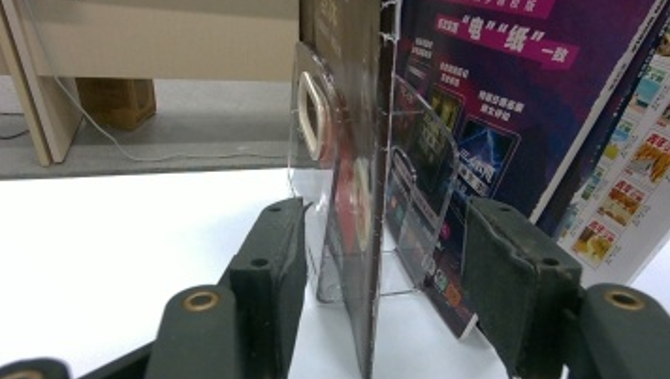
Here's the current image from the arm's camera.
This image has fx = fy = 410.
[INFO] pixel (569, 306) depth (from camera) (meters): 0.070
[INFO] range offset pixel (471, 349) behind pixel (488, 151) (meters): 0.038
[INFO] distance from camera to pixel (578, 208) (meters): 0.315
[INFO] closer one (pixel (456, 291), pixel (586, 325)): pixel (586, 325)
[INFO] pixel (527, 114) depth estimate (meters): 0.206
